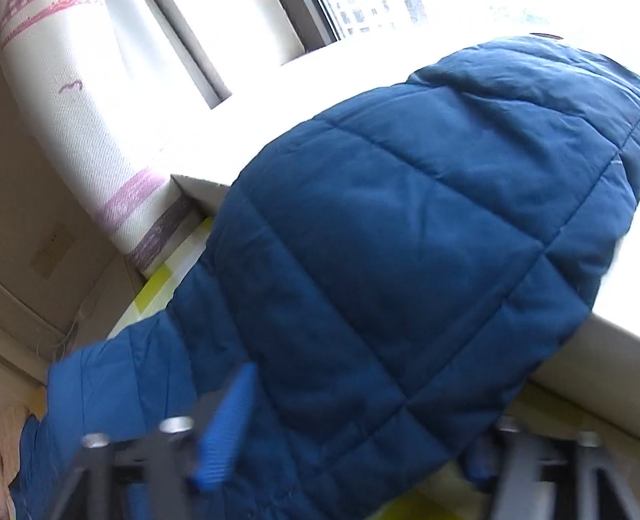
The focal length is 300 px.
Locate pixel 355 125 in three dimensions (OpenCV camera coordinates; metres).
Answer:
(0.017, -0.068, 0.142)

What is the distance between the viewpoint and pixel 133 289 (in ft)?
2.120

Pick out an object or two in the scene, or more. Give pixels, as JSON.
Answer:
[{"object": "curtain", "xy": [86, 124]}, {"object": "pale ledge", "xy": [639, 373]}]

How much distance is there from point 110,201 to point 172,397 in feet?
0.697

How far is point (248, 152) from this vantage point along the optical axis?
0.808 feet

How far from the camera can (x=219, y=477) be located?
0.061 m

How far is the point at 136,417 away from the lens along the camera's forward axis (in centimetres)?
15.5

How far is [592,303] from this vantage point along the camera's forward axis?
61 millimetres

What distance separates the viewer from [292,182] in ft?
0.472

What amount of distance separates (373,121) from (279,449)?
154mm

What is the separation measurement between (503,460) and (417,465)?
0.025m

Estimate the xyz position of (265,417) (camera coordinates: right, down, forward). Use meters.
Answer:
(-0.024, 0.066, 0.116)

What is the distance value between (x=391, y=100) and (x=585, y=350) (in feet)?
0.483

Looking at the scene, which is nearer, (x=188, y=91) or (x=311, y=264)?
(x=311, y=264)

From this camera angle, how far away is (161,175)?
28.3cm

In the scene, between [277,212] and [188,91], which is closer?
[277,212]

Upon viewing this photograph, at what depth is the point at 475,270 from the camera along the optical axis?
80mm
